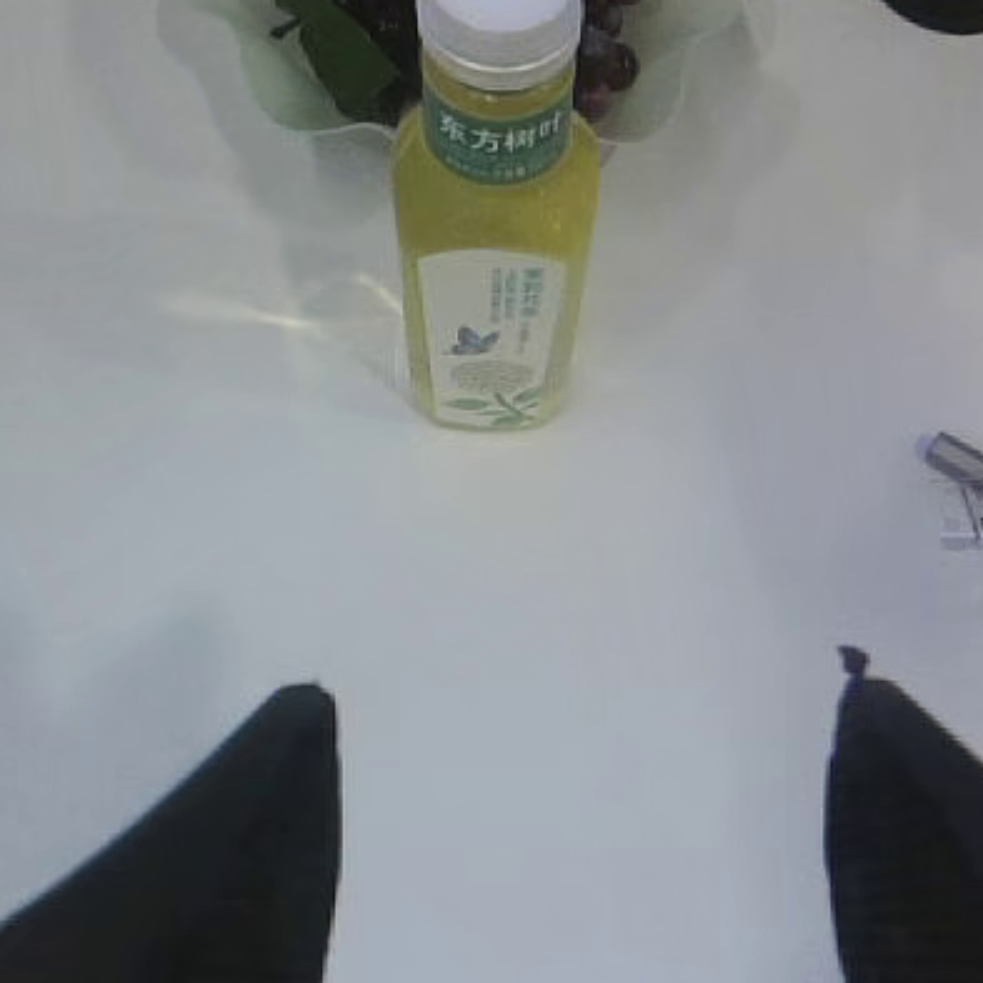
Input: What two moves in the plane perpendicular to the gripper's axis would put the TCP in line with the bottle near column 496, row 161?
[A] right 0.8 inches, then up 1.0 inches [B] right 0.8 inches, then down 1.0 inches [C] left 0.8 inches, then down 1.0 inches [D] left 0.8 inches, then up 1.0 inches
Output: [D] left 0.8 inches, then up 1.0 inches
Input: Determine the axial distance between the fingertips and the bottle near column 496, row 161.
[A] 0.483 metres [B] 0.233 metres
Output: [B] 0.233 metres
